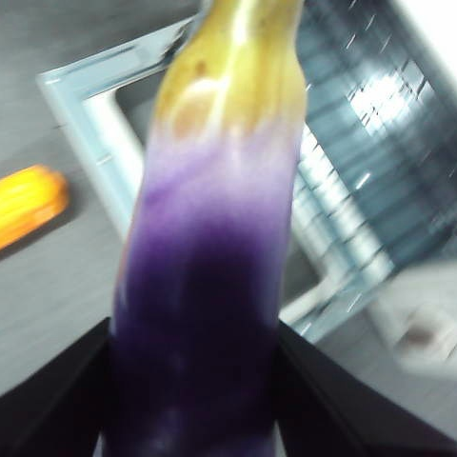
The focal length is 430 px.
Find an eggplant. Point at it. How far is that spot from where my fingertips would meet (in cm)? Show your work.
Where the fingertips would meet: at (190, 330), depth ≈ 12.3 cm
Eggplant: at (193, 326), depth ≈ 8.9 cm
Ahead = object depth - fingertip depth = 8.9 - 12.3 = -3.4 cm
Right of the fingertips ≈ 0.0 cm
Down from the fingertips ≈ -0.9 cm
Total distance = √(ahead² + right² + down²) = √((-3.4)² + 0.0² + (-0.9)²) = 3.5 cm
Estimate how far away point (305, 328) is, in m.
0.383
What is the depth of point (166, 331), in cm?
8.9
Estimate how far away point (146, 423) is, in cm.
9.2
